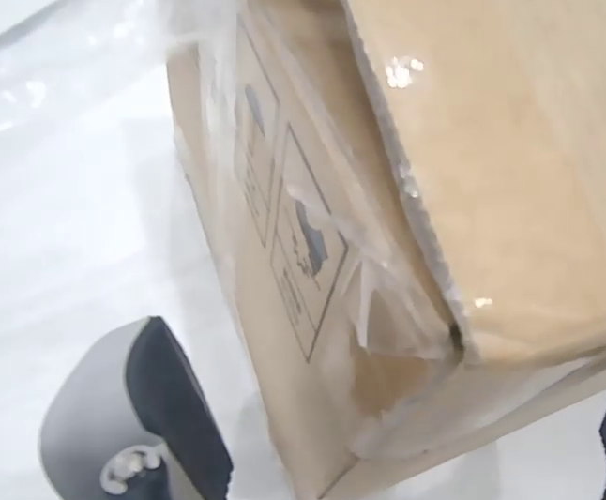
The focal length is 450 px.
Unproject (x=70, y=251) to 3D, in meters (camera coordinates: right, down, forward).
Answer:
(-0.116, 0.002, 0.254)

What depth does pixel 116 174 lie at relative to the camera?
290 millimetres

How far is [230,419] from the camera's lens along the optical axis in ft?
0.68

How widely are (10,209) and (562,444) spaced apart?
31.9 centimetres

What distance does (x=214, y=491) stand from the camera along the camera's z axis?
0.331 feet

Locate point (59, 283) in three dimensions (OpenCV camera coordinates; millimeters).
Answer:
(-117, 17, 241)

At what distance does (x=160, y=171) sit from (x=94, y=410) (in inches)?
8.81

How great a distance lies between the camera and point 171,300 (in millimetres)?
242

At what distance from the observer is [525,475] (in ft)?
0.65

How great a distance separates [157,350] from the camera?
10.8 cm

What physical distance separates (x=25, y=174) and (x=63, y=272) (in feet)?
0.23

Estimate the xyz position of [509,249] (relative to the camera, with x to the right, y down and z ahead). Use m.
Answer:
(0.033, -0.001, 0.068)

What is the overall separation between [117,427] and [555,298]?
0.274 feet

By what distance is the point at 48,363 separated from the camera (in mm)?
215

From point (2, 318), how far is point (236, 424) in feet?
0.39

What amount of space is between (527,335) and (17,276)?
9.69 inches

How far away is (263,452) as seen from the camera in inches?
7.78

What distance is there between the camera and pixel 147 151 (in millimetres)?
305
